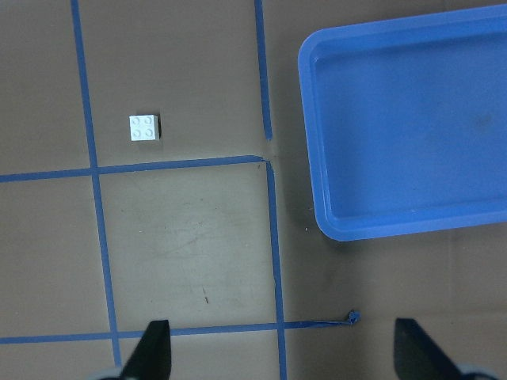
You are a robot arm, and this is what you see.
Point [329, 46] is 19 mm above the tabletop.
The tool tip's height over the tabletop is 346 mm.
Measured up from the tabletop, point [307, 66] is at 32 mm.
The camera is 499 mm above the tabletop.
